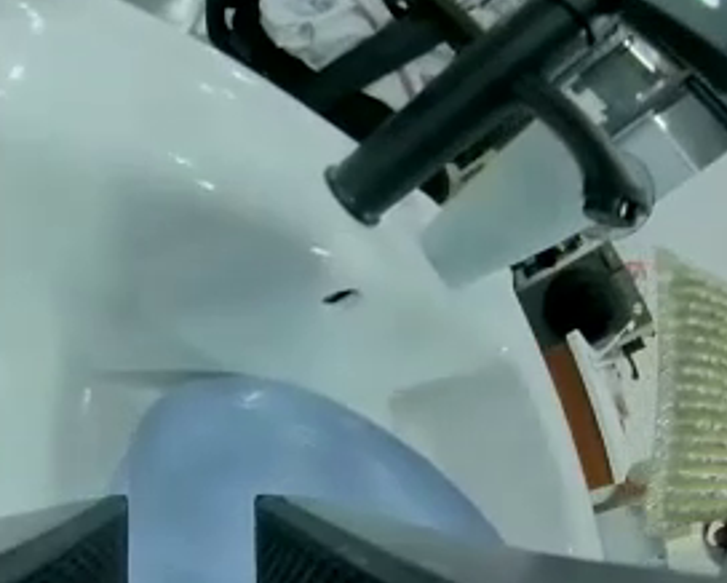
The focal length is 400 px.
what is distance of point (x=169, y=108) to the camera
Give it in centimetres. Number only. 15.9
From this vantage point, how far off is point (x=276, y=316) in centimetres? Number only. 22.9
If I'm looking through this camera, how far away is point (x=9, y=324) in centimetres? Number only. 12.3
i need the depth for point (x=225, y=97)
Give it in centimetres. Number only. 19.7
